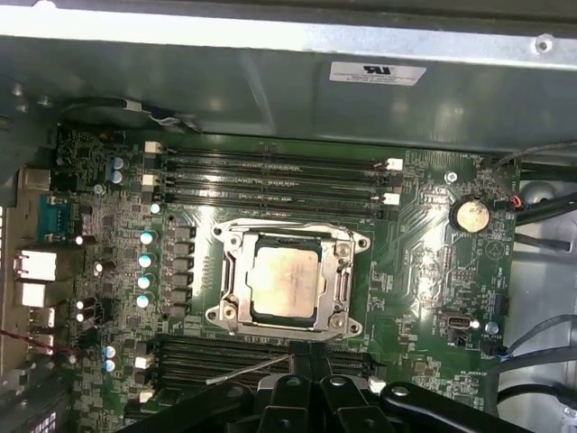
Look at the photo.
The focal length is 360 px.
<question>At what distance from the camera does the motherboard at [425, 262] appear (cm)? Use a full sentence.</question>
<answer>The photo places the motherboard at [425, 262] at a depth of 23.2 cm.</answer>
